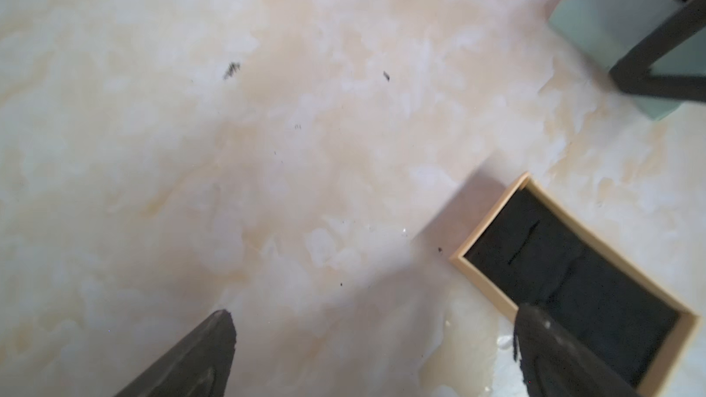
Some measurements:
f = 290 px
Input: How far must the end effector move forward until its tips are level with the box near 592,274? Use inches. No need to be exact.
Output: 1 inch
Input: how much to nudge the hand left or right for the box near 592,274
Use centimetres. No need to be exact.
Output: right by 9 centimetres
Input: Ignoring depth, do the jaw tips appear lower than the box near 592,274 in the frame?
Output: yes
